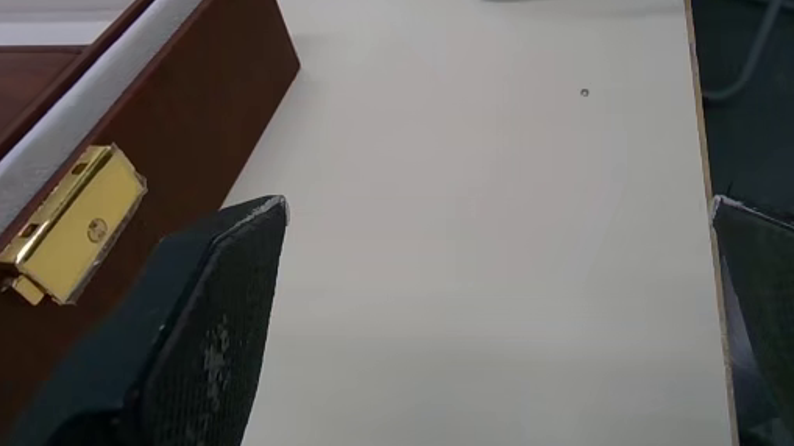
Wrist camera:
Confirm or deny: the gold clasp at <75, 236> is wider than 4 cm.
No.
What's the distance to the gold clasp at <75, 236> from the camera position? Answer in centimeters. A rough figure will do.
~13 cm.
